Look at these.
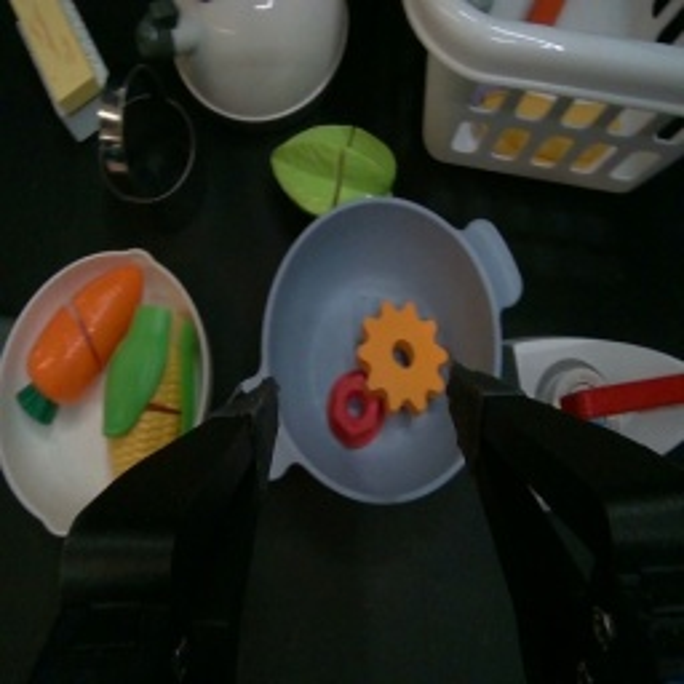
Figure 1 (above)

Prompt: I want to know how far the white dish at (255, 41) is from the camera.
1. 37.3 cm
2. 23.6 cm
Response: 2

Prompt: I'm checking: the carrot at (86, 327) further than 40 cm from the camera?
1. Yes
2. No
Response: 2

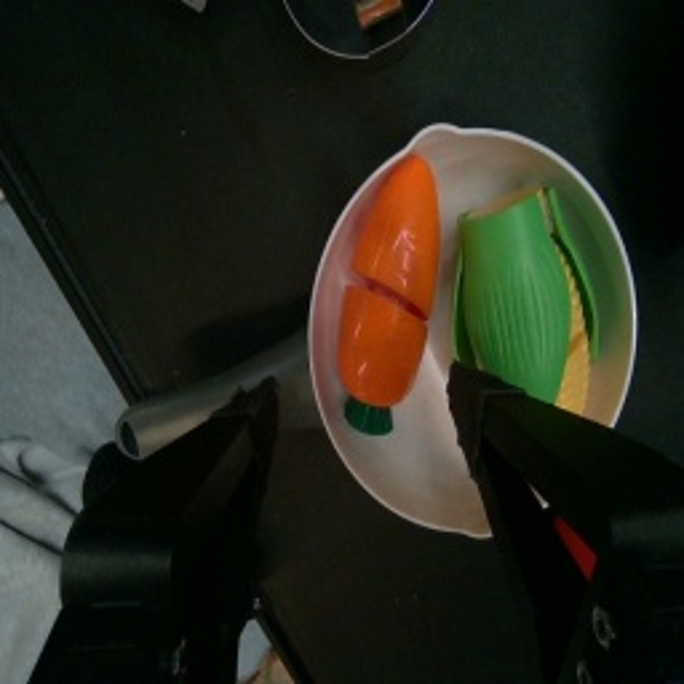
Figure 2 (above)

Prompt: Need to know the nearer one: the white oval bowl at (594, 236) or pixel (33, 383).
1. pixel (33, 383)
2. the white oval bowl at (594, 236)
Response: 2

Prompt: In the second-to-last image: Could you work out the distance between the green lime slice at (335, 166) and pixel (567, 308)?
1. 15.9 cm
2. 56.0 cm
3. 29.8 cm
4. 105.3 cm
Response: 1

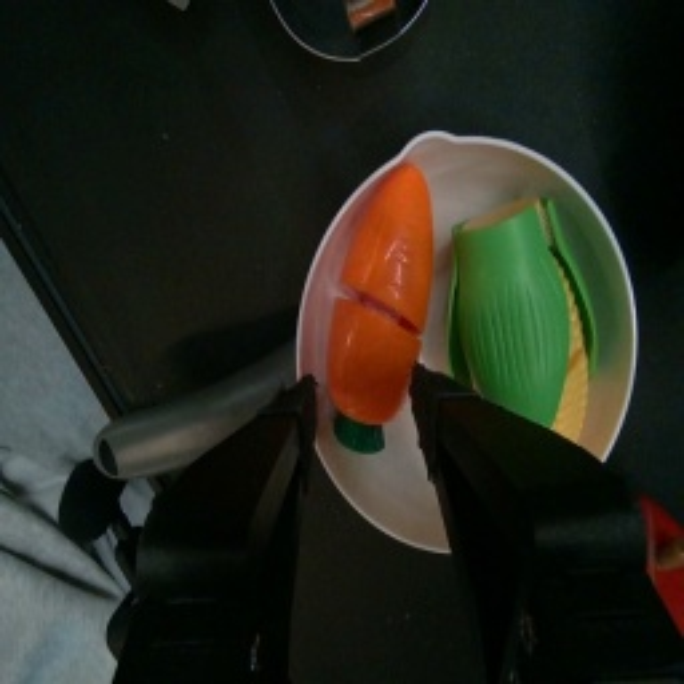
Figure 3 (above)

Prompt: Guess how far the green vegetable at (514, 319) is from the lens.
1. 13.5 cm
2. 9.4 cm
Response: 1

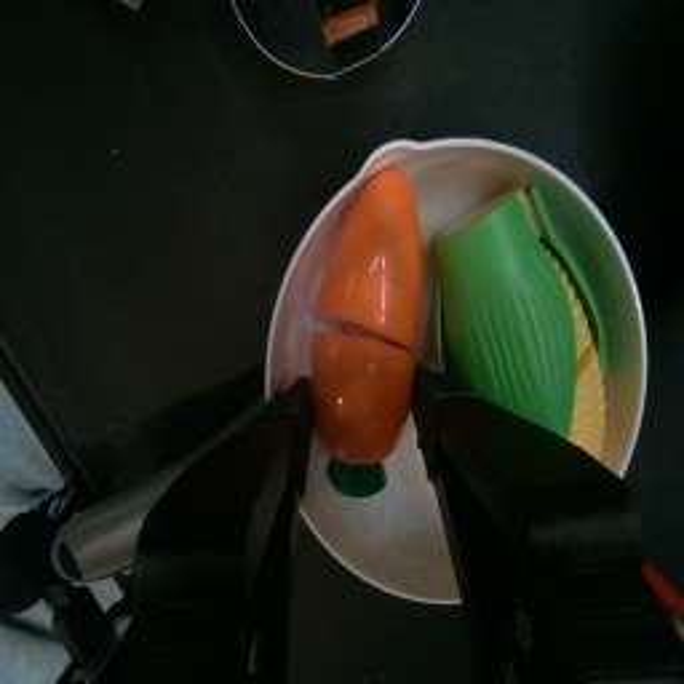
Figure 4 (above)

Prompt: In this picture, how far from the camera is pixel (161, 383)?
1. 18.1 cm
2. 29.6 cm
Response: 1

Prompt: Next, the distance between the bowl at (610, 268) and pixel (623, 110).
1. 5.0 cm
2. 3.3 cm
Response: 1

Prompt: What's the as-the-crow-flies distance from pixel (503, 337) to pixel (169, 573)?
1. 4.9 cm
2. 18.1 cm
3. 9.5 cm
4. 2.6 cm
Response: 3

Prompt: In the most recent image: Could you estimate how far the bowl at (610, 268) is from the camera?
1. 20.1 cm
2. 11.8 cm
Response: 2

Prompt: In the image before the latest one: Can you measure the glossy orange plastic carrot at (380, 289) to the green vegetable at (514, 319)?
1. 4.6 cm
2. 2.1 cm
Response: 1

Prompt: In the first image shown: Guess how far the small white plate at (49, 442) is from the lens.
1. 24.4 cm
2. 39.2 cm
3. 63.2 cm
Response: 1

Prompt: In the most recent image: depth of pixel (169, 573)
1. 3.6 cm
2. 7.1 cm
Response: 2

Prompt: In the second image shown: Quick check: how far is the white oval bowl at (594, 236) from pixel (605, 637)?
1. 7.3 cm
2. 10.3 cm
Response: 2

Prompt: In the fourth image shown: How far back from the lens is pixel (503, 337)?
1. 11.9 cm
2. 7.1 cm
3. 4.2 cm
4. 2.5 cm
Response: 1

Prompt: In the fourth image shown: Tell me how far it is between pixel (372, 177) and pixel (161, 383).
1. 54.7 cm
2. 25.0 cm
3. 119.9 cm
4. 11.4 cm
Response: 4

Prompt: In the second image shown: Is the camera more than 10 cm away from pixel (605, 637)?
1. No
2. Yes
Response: 1

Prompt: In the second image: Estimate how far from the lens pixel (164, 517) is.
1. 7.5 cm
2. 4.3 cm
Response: 1

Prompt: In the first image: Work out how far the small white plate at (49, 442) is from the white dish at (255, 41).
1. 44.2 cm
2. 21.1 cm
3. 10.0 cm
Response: 2

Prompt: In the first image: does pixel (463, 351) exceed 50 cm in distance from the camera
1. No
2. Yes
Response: 1

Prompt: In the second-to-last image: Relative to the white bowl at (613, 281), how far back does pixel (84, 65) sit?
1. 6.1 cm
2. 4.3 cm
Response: 2

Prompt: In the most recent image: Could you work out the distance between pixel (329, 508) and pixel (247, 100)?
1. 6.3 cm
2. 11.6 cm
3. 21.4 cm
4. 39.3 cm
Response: 2

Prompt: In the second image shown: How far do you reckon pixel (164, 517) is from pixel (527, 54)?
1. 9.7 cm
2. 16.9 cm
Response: 2

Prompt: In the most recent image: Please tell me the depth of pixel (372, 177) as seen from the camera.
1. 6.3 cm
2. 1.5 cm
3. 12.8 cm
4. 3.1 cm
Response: 3

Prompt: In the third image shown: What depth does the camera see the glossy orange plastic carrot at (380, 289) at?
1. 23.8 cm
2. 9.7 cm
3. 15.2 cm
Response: 3

